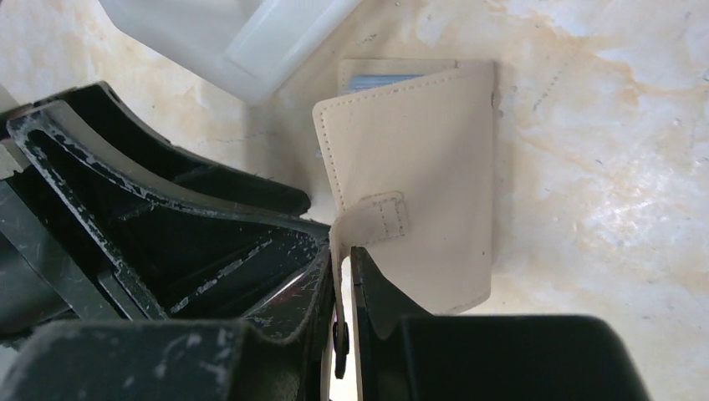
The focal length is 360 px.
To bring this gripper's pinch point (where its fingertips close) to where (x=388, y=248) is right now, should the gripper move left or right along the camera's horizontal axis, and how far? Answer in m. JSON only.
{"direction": "right", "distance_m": 0.019}

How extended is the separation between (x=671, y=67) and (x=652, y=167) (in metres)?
0.04

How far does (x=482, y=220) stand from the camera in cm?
15.9

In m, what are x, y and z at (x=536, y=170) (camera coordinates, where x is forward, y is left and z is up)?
(0.163, -0.082, 0.014)

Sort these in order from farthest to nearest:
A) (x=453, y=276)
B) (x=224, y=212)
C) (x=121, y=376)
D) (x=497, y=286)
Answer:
(x=497, y=286) > (x=453, y=276) > (x=224, y=212) > (x=121, y=376)

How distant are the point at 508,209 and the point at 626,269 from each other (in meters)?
0.06

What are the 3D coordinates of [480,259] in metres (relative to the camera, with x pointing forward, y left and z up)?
(0.162, -0.056, -0.025)

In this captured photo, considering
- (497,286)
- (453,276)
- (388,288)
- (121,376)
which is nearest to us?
(121,376)

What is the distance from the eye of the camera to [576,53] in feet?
0.48

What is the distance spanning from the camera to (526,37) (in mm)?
151

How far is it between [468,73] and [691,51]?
7.8cm

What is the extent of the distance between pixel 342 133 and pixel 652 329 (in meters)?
0.16

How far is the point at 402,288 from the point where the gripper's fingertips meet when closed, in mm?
36

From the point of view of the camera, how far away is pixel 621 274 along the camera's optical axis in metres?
0.16

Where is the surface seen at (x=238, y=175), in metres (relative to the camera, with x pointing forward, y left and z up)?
(0.192, 0.062, 0.014)

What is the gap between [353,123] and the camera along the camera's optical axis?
14.2 centimetres

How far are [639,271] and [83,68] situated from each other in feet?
1.26

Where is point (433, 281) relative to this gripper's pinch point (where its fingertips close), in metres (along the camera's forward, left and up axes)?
(0.015, -0.040, -0.015)

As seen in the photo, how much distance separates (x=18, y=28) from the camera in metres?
0.30

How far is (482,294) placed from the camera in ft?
0.54

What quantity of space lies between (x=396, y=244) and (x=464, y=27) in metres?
0.10

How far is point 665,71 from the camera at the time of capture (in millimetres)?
135

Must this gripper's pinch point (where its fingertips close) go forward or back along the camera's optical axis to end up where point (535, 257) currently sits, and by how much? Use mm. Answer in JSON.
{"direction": "forward", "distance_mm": 24}

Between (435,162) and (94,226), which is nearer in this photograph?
(94,226)

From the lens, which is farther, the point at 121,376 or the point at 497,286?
the point at 497,286

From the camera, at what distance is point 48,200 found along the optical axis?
0.11m
